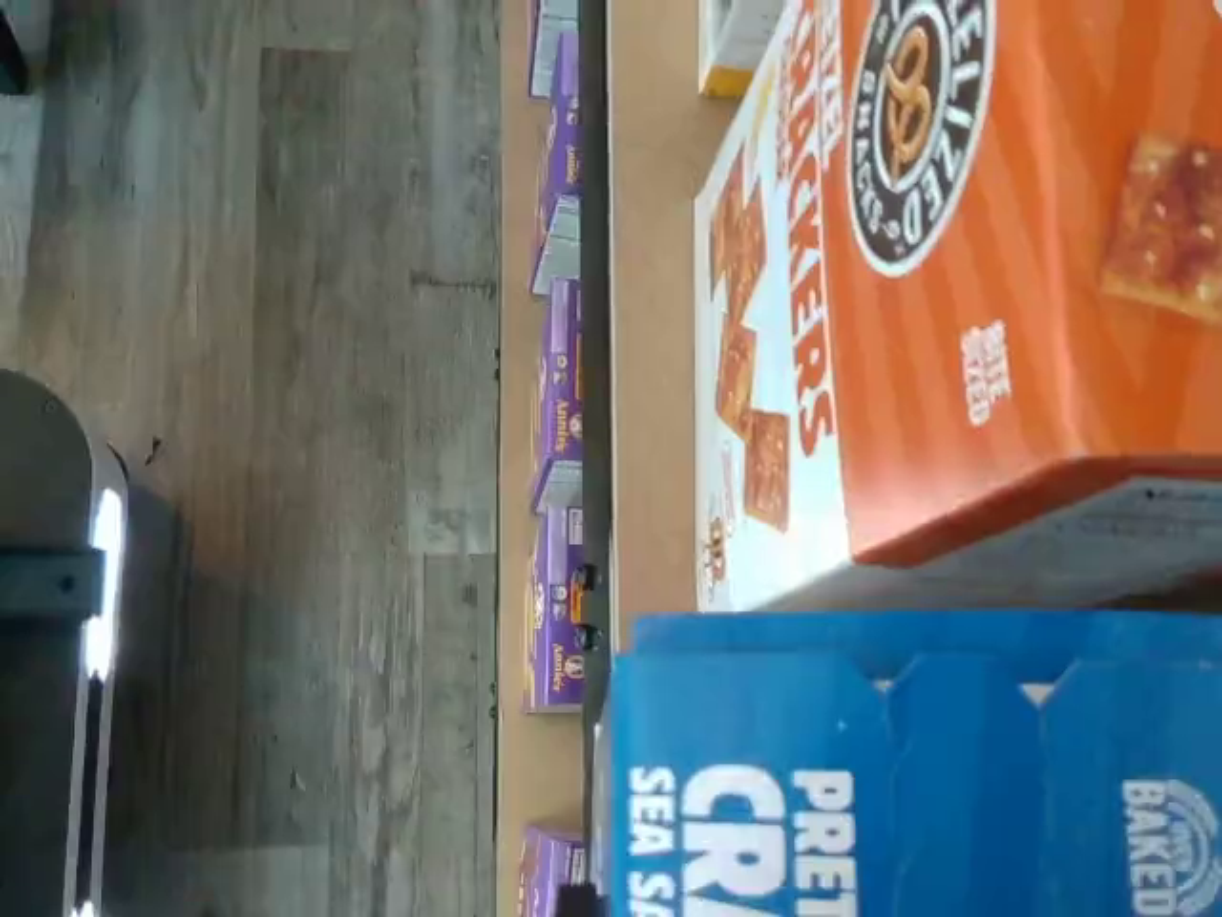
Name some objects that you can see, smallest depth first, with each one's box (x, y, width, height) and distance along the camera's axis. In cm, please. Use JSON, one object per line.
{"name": "orange cracker box", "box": [695, 0, 527, 609], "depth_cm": 16.9}
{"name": "purple box", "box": [517, 825, 69, 92], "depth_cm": 76.4}
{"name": "purple box", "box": [523, 508, 61, 205], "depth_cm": 78.3}
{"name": "purple box", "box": [531, 281, 53, 231], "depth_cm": 82.2}
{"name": "purple box", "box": [533, 32, 49, 264], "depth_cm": 90.4}

